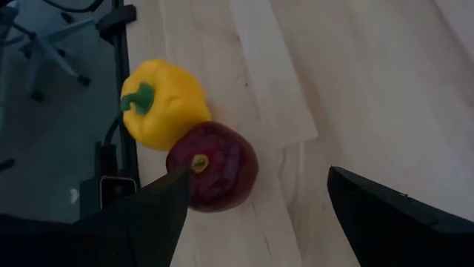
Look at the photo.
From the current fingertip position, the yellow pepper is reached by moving 6.9 cm left, 1.0 cm up and 8.7 cm forward.
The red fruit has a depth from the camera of 16.4 cm.
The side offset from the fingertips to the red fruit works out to 2.8 cm left.
